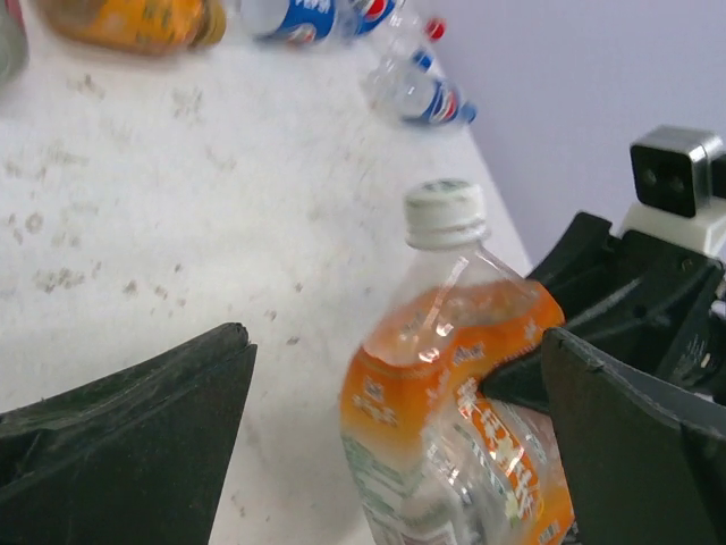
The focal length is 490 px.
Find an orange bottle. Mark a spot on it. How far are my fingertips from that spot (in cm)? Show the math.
Where the fingertips would meet: pixel (393, 334), depth ≈ 14.9 cm
Orange bottle: pixel (150, 27), depth ≈ 31.2 cm
Ahead = object depth - fingertip depth = 31.2 - 14.9 = 16.3 cm
Right of the fingertips ≈ -16.2 cm
Down from the fingertips ≈ -17.8 cm
Total distance = √(ahead² + right² + down²) = √(16.3² + (-16.2)² + (-17.8)²) = 29.1 cm
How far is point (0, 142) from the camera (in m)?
0.254
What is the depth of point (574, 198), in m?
0.780
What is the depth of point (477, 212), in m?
0.179
